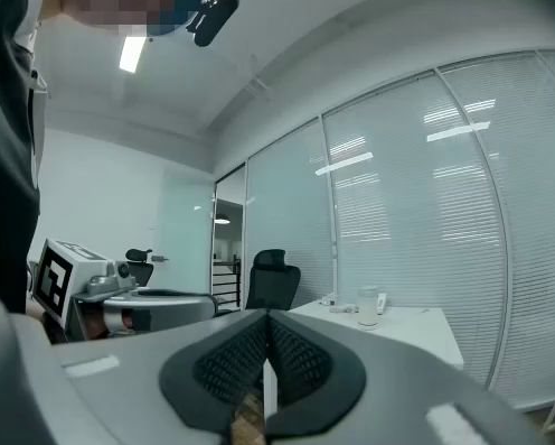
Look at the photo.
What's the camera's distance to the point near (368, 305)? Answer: Around 0.63 meters
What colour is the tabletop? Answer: The tabletop is white.
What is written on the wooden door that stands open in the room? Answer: The open door is glass, not wooden.
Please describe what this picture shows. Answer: The picture shows an office room with blinds behind glass partitions, a white table holding a few small items, dark office chairs, and a gripper in the foreground, with part of a person and another device bearing a black-and-white square marker at the left.
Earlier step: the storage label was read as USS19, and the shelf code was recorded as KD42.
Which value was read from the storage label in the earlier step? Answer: The storage label read USS19.
